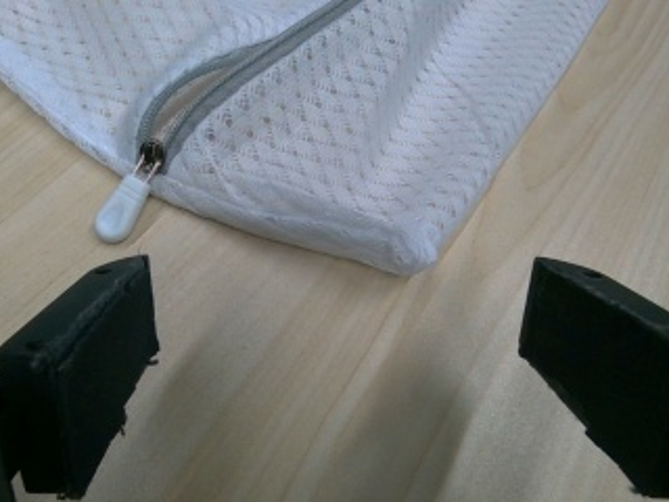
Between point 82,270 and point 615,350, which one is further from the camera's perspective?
point 82,270

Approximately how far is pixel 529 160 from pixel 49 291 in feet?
0.51

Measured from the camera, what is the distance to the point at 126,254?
124 millimetres

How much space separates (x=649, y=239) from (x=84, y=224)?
172 mm

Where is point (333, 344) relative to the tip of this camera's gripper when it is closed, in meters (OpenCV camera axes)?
(-0.001, 0.017, 0.006)

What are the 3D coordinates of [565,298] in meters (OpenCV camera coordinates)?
(0.041, 0.009, 0.085)

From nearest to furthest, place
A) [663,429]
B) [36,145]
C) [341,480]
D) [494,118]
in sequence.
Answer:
[663,429], [341,480], [36,145], [494,118]

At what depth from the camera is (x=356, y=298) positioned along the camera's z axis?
0.415 ft

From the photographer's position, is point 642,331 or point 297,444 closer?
point 642,331

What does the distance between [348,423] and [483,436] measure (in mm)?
34

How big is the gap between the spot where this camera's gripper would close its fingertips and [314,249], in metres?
0.02

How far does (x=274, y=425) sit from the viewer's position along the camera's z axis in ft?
0.36

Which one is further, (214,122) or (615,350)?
(214,122)

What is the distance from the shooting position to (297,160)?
0.477 feet

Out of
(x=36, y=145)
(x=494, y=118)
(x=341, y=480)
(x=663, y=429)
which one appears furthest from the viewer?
(x=494, y=118)

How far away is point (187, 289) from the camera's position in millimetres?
121

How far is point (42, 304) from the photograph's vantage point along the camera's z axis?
0.372ft

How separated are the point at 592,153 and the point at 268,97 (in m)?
0.11

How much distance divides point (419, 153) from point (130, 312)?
0.11m

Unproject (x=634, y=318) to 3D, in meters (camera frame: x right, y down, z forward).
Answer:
(0.045, 0.010, 0.072)

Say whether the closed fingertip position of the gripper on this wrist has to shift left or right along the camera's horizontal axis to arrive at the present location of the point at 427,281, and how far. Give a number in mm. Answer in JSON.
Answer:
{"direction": "right", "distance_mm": 26}

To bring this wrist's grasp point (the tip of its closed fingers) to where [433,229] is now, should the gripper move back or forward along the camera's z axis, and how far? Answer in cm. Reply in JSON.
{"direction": "forward", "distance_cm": 2.6}

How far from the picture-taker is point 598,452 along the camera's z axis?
4.59 inches

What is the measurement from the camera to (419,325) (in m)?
0.12

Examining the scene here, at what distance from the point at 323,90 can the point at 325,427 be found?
0.351 feet

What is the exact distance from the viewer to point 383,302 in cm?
12.7

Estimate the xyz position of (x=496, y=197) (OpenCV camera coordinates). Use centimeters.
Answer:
(5.1, -1.7, 14.9)
